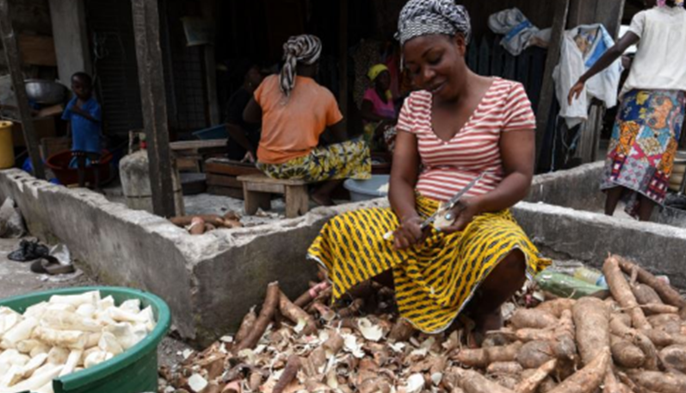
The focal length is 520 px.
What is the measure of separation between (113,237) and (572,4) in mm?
5065

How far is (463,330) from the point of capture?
2.53 m

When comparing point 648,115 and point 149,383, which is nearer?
point 149,383

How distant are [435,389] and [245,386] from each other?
2.78 ft

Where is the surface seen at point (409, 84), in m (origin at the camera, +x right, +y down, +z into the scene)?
(0.98, -1.64, 7.76)

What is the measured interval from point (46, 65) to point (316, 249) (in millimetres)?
5846

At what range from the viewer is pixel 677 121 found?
400 centimetres

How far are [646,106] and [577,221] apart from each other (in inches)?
52.8

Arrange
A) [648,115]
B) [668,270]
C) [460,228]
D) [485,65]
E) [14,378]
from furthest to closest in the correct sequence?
[485,65] > [648,115] > [668,270] > [460,228] > [14,378]

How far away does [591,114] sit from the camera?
19.0 ft

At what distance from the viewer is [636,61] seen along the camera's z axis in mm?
4001

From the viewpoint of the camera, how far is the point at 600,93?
5371 mm

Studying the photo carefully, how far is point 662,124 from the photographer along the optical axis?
13.0 ft

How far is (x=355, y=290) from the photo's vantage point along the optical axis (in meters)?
2.89

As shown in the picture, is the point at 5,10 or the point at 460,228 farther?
the point at 5,10

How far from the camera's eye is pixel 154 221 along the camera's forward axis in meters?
2.96

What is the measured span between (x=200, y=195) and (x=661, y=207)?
4552mm

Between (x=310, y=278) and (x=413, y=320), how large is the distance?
83cm

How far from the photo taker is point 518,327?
7.26 ft

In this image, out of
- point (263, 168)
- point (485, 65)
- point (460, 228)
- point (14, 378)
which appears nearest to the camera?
point (14, 378)

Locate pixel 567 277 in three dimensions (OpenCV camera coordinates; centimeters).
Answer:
(131, 47, 302)

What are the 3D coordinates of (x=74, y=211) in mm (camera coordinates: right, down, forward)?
(-1926, 110, 3755)

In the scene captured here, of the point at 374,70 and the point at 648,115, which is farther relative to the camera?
the point at 374,70
